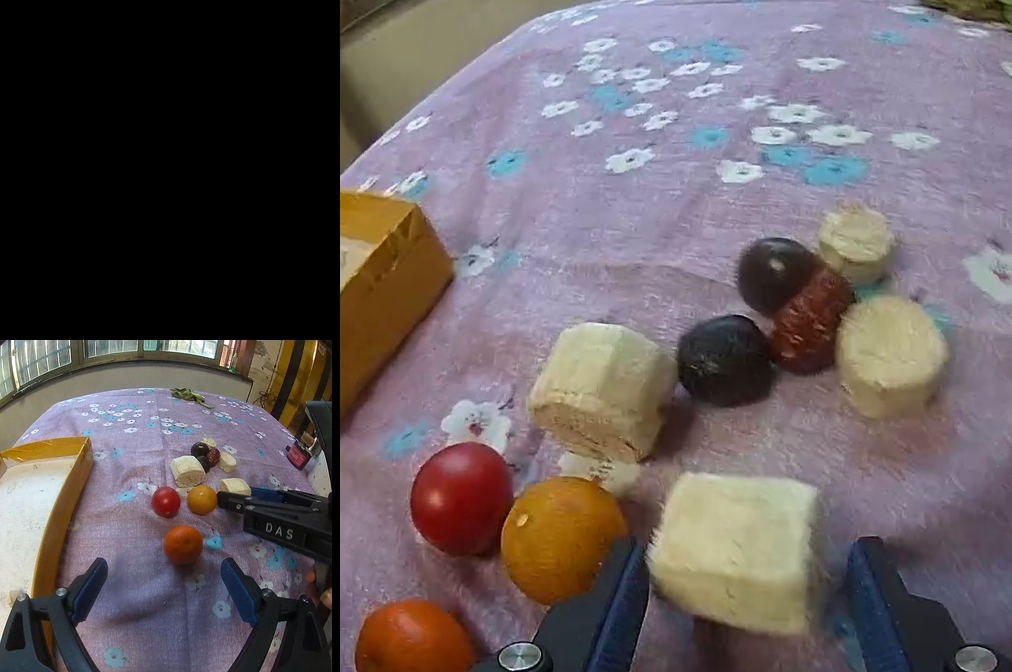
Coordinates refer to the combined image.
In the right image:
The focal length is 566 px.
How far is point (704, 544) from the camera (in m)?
0.11
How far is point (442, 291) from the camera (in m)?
0.23
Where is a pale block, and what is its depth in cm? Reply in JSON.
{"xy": [740, 563], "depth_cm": 10.3}
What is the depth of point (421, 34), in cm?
118.8
